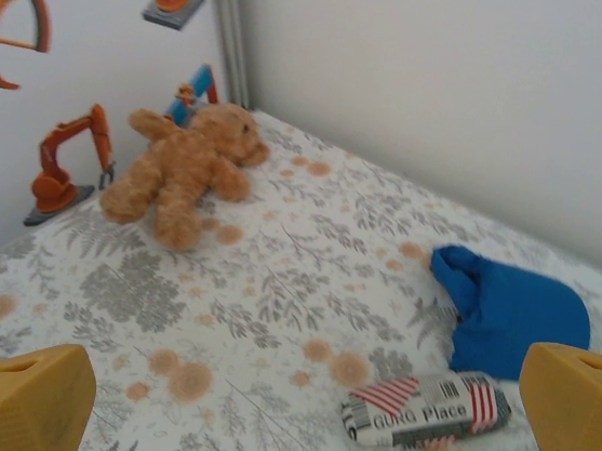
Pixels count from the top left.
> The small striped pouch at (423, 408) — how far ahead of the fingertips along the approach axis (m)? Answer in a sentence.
Looking down the gripper's axis, the fingertips are behind the small striped pouch at (423, 408) by 0.209 meters.
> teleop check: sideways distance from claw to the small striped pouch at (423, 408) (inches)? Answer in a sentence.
The lateral shift required before the jaws line up with the small striped pouch at (423, 408) is 4.4 inches right.
